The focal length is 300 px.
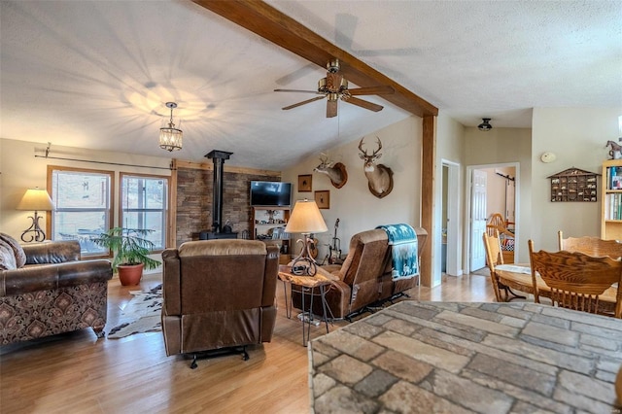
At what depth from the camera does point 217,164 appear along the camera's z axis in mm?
5895

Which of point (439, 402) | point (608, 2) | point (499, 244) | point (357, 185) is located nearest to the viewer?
point (439, 402)

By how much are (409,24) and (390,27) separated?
16 cm

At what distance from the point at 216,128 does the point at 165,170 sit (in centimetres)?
168

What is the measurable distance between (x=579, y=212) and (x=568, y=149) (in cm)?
82

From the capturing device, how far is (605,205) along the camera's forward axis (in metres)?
3.47

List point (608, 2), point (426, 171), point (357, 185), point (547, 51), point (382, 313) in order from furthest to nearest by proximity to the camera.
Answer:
point (357, 185), point (426, 171), point (547, 51), point (608, 2), point (382, 313)

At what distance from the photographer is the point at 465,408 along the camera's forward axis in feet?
2.02

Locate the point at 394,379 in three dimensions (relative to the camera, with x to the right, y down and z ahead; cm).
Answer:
(20, 41, 72)

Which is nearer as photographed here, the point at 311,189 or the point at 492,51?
the point at 492,51

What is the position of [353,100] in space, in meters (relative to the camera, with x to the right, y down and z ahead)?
(0.44, -1.11, 3.15)

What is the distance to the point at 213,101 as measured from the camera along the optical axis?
4.00 m

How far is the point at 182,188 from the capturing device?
603 centimetres

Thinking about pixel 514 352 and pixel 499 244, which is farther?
pixel 499 244

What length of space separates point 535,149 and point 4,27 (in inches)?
229

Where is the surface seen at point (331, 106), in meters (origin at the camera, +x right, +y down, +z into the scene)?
(0.21, -1.02, 3.07)

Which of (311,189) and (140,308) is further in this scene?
(311,189)

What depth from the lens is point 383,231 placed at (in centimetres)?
348

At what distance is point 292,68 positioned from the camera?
3.42 m

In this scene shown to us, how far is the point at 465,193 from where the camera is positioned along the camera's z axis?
19.3 feet

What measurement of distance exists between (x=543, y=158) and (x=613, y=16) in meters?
2.26

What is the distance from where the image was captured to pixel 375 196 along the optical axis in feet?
18.9

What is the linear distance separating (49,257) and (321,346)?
463 cm
